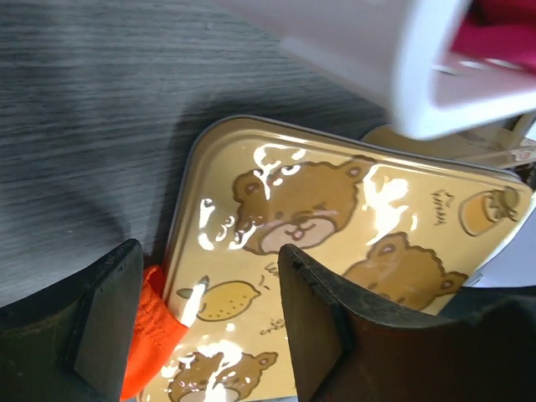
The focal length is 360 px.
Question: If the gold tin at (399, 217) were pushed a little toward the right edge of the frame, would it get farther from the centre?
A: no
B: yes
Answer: B

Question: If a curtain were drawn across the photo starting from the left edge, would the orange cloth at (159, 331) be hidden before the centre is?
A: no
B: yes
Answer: B

